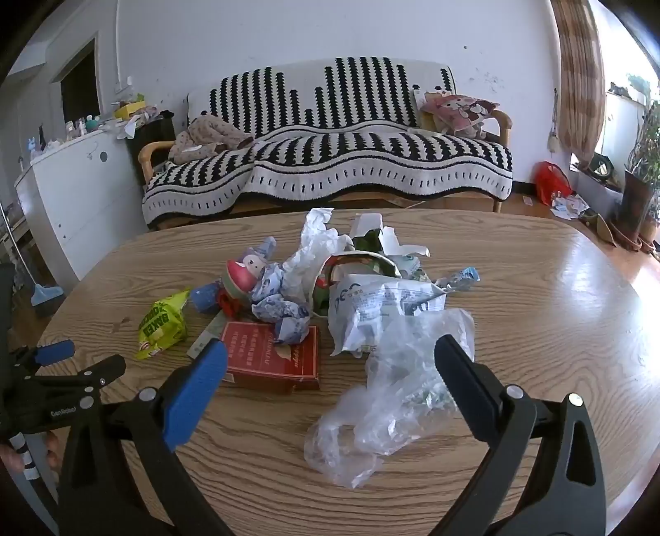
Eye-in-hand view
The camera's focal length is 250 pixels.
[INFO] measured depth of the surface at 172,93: 1.155 meters.
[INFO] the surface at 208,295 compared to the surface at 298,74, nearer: The surface at 208,295.
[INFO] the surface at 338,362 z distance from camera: 0.221 meters.
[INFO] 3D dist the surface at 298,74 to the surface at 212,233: 1.208 meters.
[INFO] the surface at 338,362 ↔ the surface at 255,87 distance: 1.499 meters.
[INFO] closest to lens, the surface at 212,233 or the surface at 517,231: The surface at 517,231.
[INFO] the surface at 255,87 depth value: 1.112 meters.
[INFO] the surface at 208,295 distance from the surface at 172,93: 1.801 meters.
